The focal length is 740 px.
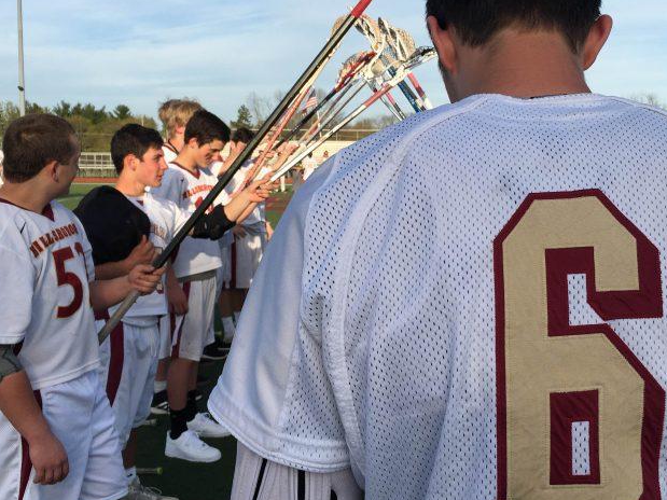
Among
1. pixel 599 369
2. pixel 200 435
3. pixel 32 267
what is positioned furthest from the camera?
pixel 200 435

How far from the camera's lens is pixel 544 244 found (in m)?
0.95

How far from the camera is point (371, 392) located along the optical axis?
101cm

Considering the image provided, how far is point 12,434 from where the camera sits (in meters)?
2.70

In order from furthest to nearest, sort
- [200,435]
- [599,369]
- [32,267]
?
[200,435] → [32,267] → [599,369]

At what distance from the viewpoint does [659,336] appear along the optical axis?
949 millimetres

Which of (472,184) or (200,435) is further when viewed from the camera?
(200,435)

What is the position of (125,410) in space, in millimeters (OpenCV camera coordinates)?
(-1101, 847, 4030)

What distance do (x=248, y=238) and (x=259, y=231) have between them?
212mm

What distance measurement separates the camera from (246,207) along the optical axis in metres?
4.89

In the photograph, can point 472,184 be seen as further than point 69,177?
No

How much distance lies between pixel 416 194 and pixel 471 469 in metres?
0.37

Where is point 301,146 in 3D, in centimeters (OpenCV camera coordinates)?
(-24, -79, 564)

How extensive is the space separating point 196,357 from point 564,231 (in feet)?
15.3

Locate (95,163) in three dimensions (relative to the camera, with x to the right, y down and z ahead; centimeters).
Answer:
(-1594, -584, 5026)

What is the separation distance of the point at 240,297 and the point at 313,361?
7205 millimetres

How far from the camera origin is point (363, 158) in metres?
1.03

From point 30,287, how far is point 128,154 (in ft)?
5.79

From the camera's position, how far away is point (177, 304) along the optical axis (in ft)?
15.1

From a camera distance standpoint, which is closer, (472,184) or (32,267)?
(472,184)

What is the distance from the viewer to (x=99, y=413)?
9.81ft

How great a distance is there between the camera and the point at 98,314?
12.8 ft

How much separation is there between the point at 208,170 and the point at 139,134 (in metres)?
2.11
